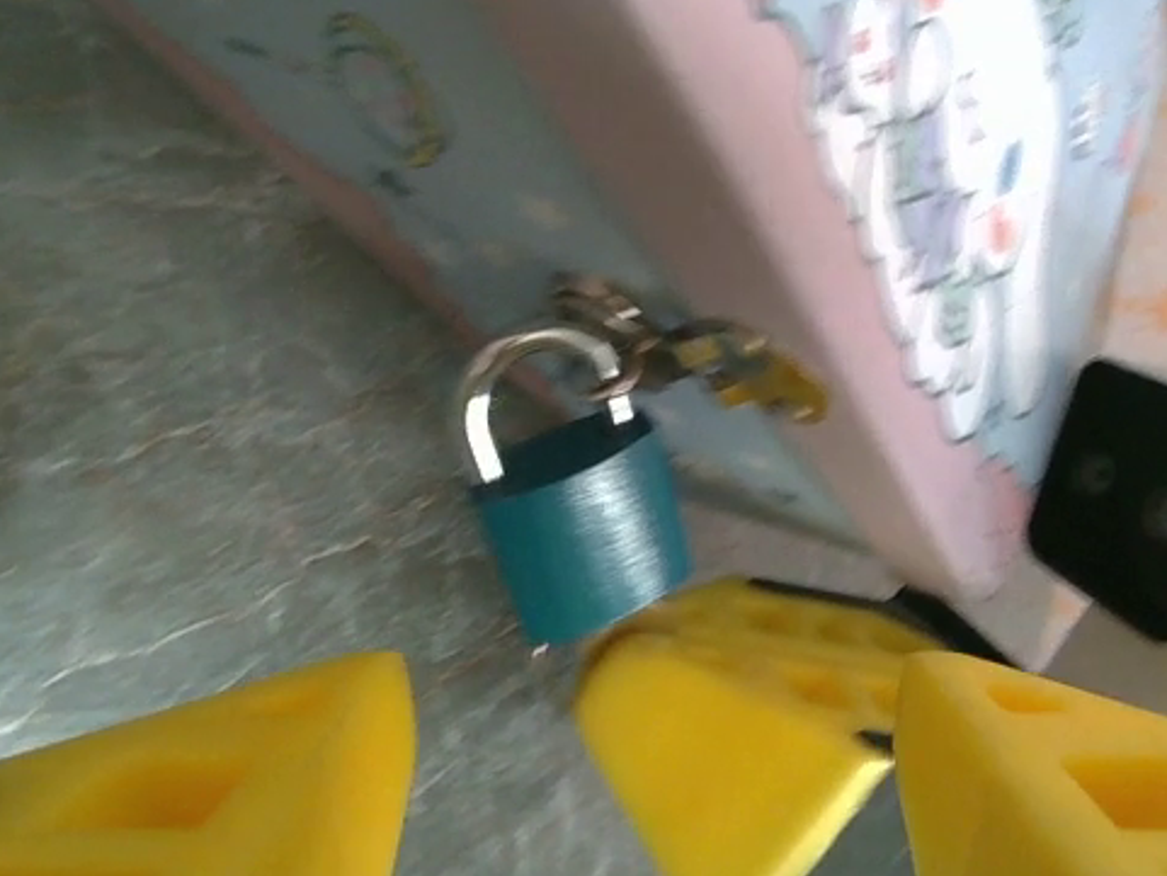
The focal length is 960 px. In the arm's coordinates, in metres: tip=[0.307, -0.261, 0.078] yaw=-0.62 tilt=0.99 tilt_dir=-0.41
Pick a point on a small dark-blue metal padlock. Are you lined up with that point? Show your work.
Small dark-blue metal padlock: pixel (585, 542)
Going straight down, the gripper lands at: (255, 531)
Offset right in the picture ≈ 0.016 m
Offset up in the picture ≈ 0.004 m
Picture right, in the arm's axes = (cos(yaw), sin(yaw)) = (cos(-0.62), sin(-0.62)) = (0.814, -0.581)
Picture up, in the arm's axes = (-sin(yaw), cos(yaw)) = (0.581, 0.814)
Move = offset right × picture right + offset up × picture up = 0.016 × (0.814, -0.581) + 0.004 × (0.581, 0.814) = (0.015, -0.006) m
Target = tip + move = (0.307, -0.261) + (0.015, -0.006) = (0.322, -0.267) m
Length of the move = √(0.015² + (-0.006)²) = 0.016 m
Lined up (within 0.02 m)? 0.016 < 0.02, so yes
